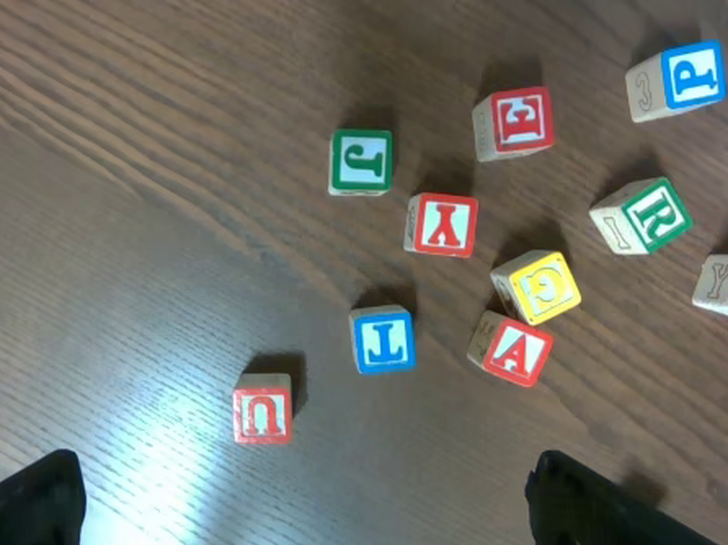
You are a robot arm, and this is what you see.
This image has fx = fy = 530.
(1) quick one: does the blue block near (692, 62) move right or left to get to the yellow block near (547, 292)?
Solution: left
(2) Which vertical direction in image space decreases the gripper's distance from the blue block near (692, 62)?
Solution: up
